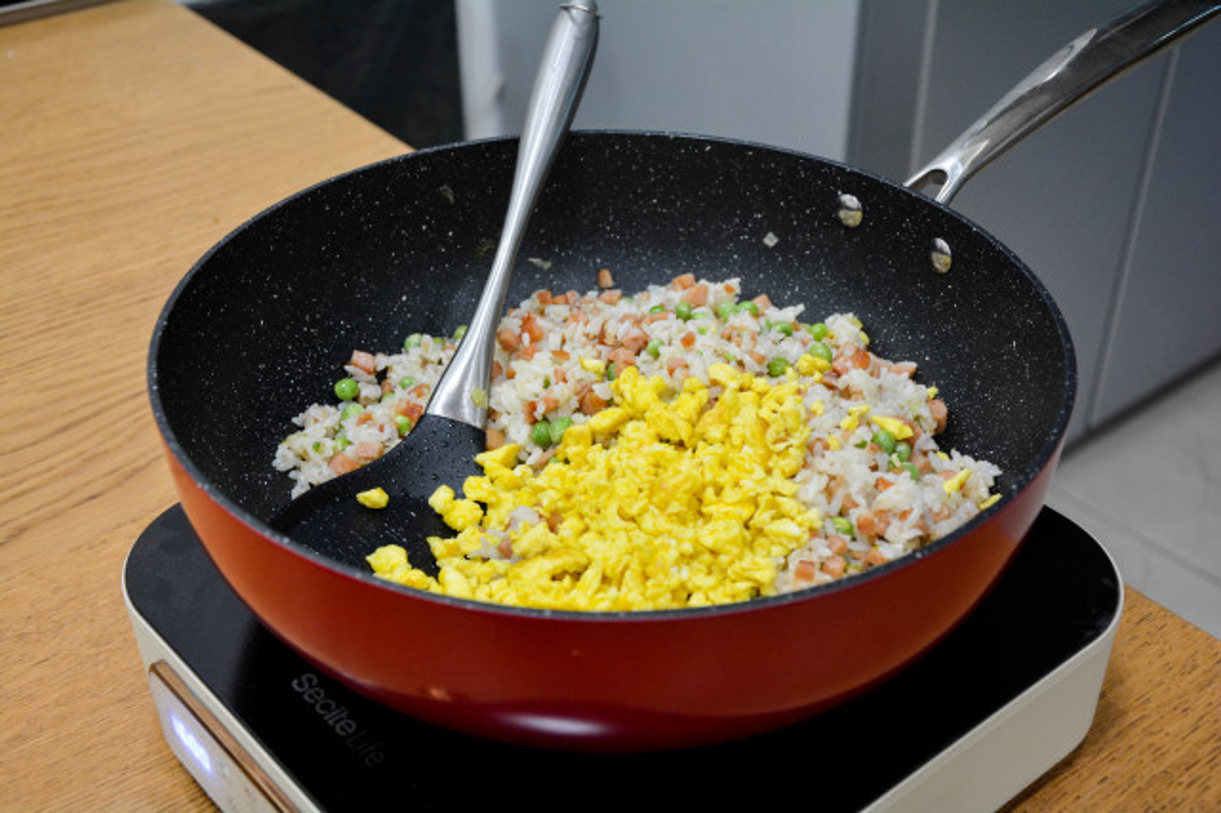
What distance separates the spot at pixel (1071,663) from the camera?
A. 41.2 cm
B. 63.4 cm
B.
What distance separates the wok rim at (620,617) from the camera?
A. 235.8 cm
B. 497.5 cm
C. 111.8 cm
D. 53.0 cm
D.
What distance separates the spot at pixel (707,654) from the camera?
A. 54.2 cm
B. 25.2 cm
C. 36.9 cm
A.
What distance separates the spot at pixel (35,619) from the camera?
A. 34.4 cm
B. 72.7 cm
B.
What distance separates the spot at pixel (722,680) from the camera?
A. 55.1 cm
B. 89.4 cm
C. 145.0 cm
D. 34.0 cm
A.
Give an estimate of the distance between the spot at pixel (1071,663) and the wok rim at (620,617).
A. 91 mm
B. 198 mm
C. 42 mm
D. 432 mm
B.
